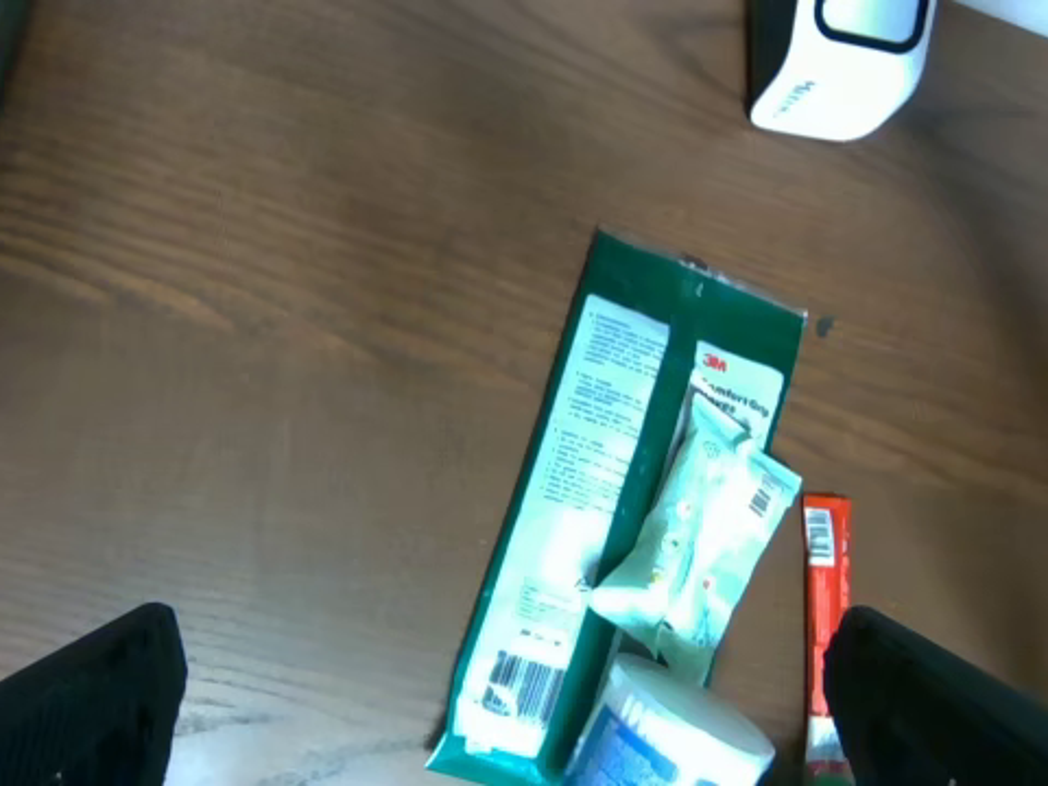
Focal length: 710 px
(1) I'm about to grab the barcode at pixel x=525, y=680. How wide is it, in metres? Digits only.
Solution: 0.035
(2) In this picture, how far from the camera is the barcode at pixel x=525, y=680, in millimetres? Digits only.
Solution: 359
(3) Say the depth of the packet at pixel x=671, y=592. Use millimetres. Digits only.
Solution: 352
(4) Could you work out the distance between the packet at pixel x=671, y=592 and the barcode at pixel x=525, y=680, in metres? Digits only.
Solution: 0.086
